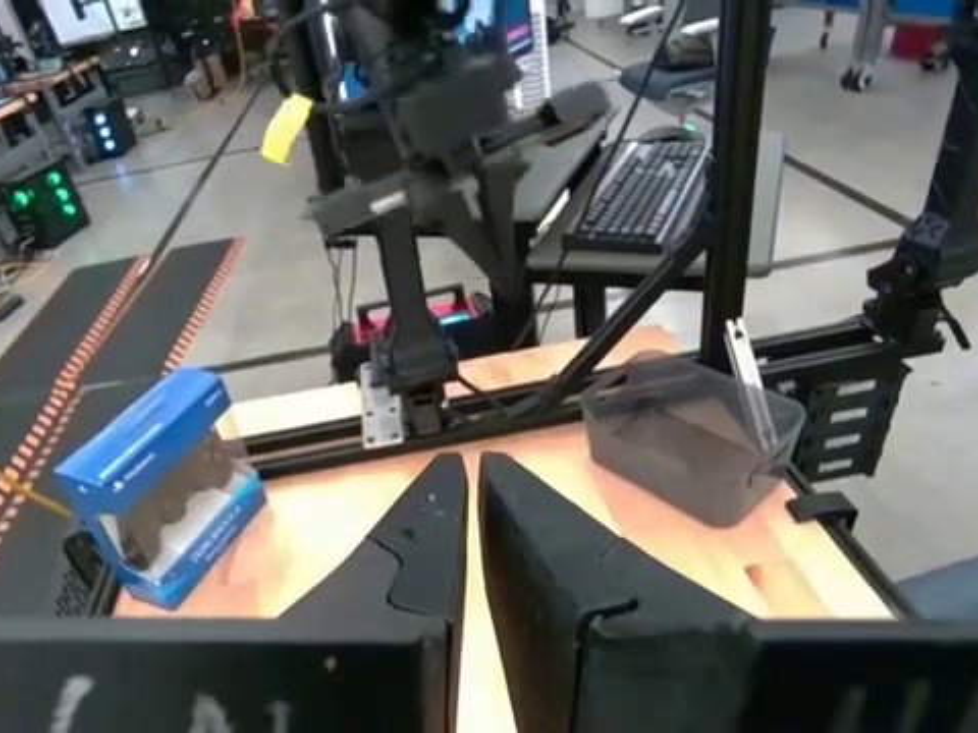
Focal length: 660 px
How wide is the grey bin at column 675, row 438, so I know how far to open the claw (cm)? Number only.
21
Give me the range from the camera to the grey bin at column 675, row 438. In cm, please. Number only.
76
